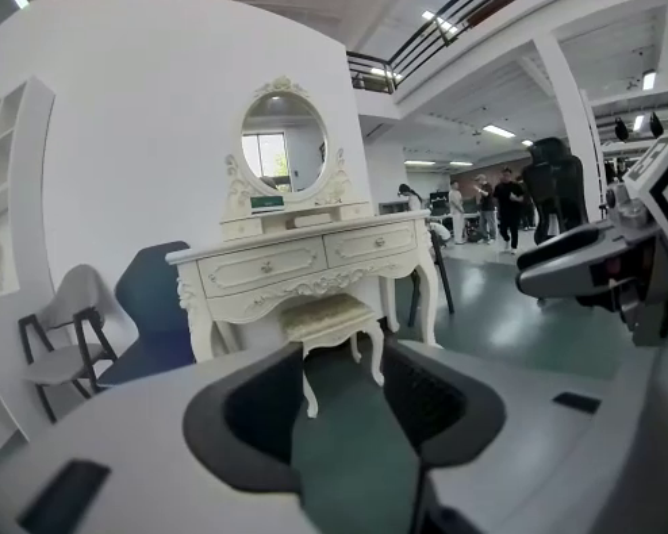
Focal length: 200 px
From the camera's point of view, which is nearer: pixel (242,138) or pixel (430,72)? pixel (242,138)
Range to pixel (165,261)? 711 mm
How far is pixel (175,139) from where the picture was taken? 648 mm
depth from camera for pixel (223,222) 708 mm
